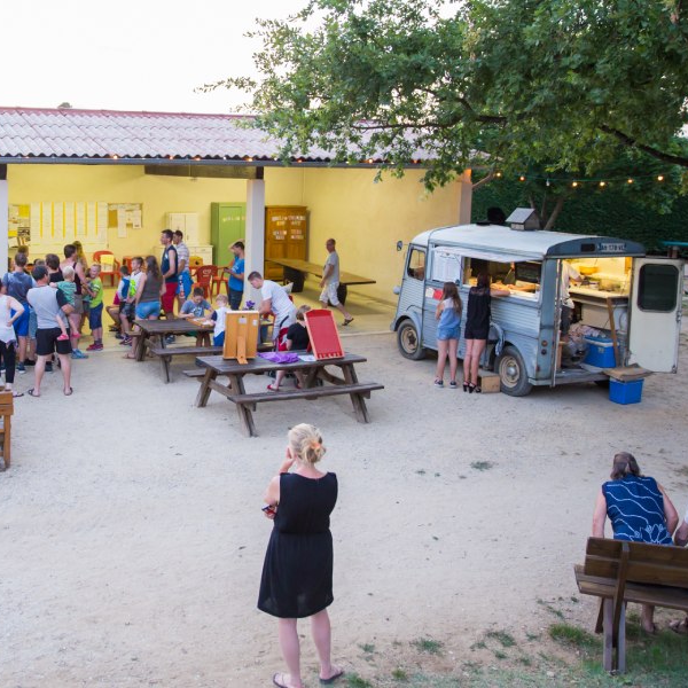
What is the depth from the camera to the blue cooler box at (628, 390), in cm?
1206.2
